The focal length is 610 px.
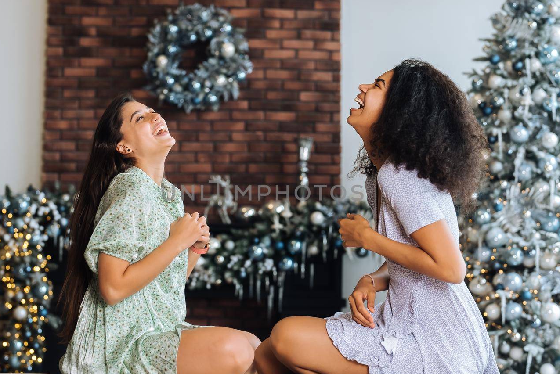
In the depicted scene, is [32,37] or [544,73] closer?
[544,73]

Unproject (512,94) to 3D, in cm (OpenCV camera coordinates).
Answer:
(125, -50, 333)

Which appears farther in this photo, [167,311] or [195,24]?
[195,24]

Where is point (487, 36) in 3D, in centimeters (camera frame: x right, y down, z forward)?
(148, -108, 443)

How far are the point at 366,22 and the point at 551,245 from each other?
2.09 metres

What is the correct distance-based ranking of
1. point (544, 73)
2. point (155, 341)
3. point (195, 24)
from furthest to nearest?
point (195, 24) → point (544, 73) → point (155, 341)

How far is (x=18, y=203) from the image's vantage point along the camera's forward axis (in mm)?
3610

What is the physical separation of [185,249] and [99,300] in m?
0.27

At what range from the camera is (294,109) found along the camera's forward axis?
14.0 ft

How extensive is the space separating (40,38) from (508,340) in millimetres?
3626

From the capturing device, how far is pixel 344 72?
440 centimetres

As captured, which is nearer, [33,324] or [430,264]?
[430,264]

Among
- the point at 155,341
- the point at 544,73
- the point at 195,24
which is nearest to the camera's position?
the point at 155,341

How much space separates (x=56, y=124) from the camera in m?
4.24

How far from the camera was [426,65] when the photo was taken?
1.79 metres

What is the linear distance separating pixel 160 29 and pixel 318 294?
205 cm

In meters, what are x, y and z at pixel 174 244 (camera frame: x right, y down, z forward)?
(-0.28, 0.15, 1.60)

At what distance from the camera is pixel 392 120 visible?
173cm

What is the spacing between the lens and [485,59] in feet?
11.3

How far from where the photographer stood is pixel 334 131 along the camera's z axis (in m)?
4.27

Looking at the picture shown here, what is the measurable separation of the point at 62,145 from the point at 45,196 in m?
0.64

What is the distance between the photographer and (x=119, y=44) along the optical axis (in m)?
4.29

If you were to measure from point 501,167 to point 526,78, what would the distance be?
503mm
